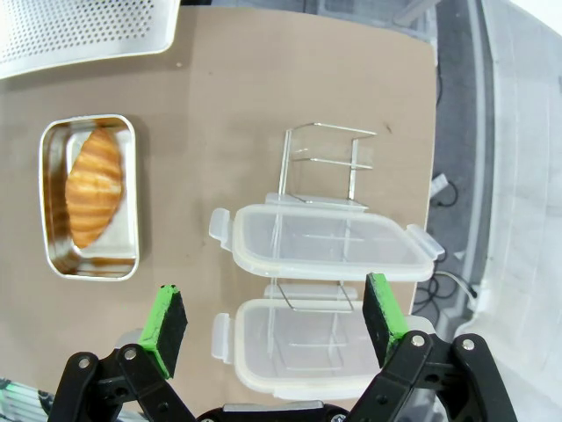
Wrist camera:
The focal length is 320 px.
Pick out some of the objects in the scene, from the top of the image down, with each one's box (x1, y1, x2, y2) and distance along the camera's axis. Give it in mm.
- rectangular metal tray: [39, 114, 140, 281]; 375 mm
- croissant: [65, 128, 122, 249]; 318 mm
- clear plastic container lid: [210, 204, 443, 281]; 276 mm
- clear plastic container lid: [229, 299, 379, 400]; 312 mm

